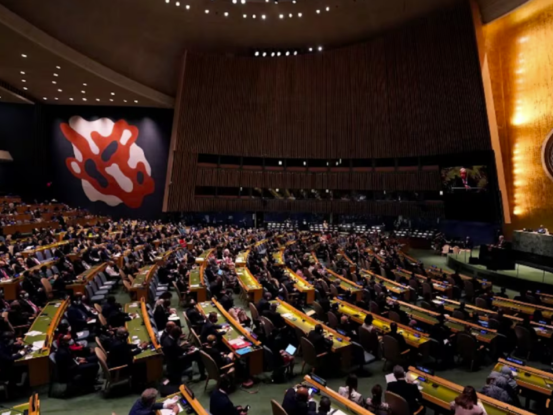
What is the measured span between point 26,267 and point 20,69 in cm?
1546

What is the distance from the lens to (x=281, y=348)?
24.3ft

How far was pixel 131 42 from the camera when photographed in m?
26.4

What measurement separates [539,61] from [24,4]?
24.3 metres

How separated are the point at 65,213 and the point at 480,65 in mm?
27314

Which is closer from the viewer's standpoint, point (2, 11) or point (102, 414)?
point (102, 414)

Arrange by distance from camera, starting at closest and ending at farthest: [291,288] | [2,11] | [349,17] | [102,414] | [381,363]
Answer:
[102,414] → [381,363] → [291,288] → [2,11] → [349,17]

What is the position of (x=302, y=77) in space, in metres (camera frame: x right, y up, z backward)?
(2.00, 9.88, -31.47)

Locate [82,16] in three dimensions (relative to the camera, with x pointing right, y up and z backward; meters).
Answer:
(-10.02, 9.88, -21.73)

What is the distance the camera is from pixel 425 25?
2575 cm

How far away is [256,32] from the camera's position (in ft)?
95.9

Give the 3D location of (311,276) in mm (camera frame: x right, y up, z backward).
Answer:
(1174, -2304, -13758)

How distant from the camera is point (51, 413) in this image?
606cm

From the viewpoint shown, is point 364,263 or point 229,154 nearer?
point 364,263

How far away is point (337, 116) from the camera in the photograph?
30.8 m

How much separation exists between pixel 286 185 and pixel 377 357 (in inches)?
962

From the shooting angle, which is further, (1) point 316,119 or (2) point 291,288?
(1) point 316,119

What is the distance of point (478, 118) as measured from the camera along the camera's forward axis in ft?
76.8

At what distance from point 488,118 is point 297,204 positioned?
14.5 meters

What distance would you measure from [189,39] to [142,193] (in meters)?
12.1

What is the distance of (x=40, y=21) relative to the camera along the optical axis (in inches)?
813

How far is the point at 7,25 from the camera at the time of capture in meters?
17.6

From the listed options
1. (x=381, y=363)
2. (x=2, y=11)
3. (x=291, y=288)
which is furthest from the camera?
(x=2, y=11)
